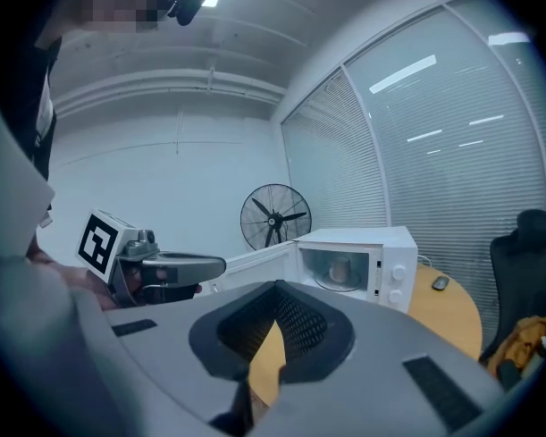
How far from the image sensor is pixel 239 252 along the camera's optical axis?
5.241 ft

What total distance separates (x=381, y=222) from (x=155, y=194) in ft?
7.050

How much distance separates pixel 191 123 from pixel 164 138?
0.396 meters

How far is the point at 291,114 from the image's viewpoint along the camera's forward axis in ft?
4.793

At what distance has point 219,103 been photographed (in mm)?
1539

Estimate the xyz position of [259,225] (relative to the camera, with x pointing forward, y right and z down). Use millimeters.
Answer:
(1460, -146, 78)

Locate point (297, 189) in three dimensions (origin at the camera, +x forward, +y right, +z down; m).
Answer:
(1.614, 0.295, -0.350)

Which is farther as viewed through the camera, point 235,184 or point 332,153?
point 235,184

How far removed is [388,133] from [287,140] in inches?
48.89

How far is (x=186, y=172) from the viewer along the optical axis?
137.2 centimetres

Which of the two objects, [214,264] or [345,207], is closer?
[214,264]

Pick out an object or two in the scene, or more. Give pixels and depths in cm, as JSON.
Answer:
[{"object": "cup", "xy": [339, 270], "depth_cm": 50.0}]

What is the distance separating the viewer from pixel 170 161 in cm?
128.7

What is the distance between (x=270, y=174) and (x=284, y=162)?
0.260 metres

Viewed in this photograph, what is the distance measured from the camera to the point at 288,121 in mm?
1550

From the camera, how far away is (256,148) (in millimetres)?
1755

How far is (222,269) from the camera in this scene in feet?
0.574

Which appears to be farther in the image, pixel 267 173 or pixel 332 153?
pixel 267 173
